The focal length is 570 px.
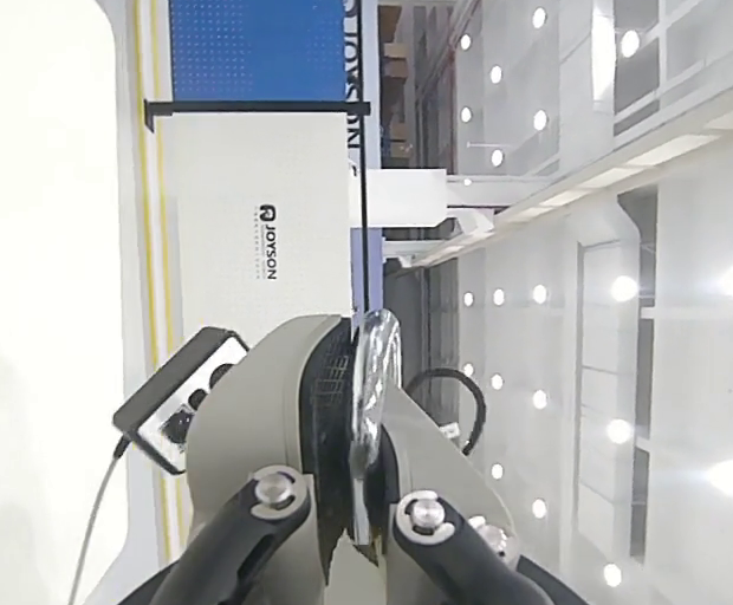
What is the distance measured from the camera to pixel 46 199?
46.6cm

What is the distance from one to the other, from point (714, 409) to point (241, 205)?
6265 mm

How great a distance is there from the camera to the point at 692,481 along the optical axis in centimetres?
662.9

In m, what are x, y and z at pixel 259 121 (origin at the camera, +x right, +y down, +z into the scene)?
(-0.552, -0.930, 3.035)

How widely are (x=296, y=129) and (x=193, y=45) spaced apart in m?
0.663

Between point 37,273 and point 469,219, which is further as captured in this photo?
point 469,219

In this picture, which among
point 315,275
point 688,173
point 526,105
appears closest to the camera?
point 315,275

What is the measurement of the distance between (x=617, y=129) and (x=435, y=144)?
11.786 feet

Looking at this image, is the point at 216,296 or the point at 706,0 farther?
the point at 706,0

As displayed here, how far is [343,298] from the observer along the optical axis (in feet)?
10.112

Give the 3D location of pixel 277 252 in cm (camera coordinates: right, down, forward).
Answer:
(-47.5, -26.4, 307.1)

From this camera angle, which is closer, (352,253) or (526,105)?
(352,253)

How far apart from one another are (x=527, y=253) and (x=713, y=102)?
11.873 feet

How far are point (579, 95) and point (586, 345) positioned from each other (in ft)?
11.540

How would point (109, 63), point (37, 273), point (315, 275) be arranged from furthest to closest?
1. point (315, 275)
2. point (109, 63)
3. point (37, 273)

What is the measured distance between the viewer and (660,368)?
7.328m

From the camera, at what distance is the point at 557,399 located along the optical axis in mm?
8549

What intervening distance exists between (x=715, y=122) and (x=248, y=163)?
5786 mm

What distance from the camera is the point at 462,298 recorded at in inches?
421.59

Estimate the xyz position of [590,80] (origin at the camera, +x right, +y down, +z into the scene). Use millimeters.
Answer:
(3042, -2997, 7993)

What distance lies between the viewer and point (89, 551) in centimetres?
54.2

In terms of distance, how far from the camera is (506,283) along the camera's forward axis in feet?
32.200

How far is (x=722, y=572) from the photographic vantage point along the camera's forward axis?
6.070 metres
